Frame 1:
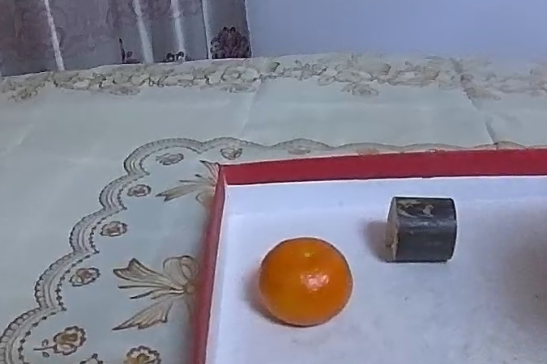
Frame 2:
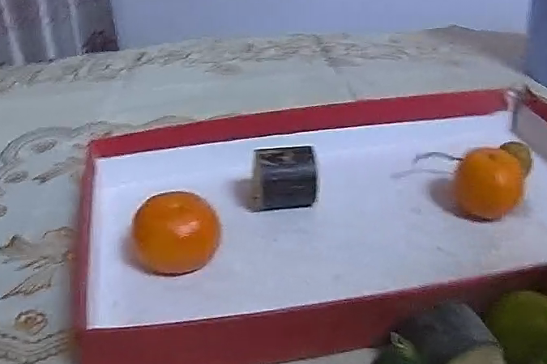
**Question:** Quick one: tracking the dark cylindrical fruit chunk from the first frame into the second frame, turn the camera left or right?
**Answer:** left

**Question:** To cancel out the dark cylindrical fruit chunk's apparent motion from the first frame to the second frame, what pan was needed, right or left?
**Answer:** left

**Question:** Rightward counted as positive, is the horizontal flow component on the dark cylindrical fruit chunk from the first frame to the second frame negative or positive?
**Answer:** negative

